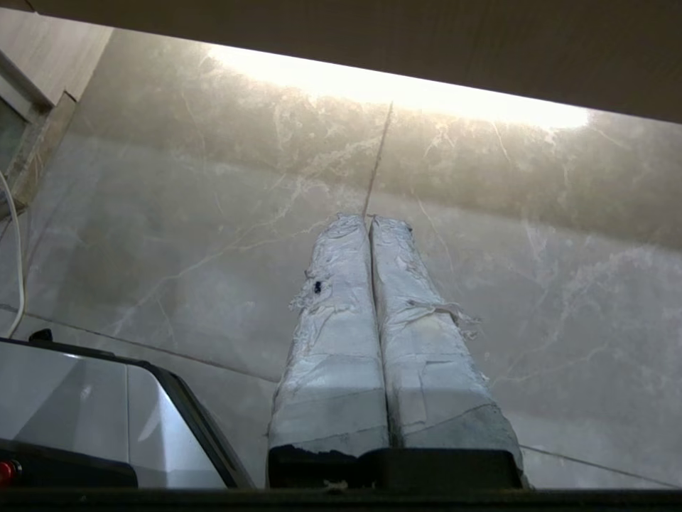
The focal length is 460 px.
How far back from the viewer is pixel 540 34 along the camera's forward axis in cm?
50.1

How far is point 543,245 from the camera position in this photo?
738 millimetres

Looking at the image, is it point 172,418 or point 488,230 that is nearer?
point 172,418

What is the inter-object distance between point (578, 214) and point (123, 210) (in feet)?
2.504

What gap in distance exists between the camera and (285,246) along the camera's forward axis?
0.750 metres

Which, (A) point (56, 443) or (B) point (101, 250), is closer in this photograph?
(A) point (56, 443)

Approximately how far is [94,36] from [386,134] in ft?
1.896

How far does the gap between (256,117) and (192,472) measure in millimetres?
612

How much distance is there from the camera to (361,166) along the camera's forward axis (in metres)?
0.795

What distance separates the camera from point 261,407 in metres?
0.671

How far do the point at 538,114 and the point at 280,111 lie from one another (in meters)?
0.462

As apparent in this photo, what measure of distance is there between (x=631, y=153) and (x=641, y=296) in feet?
0.837

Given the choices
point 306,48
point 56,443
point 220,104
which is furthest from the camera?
point 220,104

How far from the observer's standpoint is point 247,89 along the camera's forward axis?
853mm

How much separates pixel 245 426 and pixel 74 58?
71.3 cm

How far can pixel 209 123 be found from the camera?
832 millimetres

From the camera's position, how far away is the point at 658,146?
793 mm

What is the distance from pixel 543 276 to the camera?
0.720m

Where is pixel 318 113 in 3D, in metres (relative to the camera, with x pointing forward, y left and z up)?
(0.833, 0.042, 0.259)

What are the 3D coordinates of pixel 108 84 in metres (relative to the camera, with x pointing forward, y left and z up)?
(0.860, 0.447, 0.328)

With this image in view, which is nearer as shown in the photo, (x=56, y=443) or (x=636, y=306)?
(x=56, y=443)

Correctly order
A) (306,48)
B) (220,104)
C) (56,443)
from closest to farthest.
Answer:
1. (56,443)
2. (306,48)
3. (220,104)

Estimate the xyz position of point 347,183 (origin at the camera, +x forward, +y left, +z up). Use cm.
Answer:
(78.5, -1.0, 12.5)
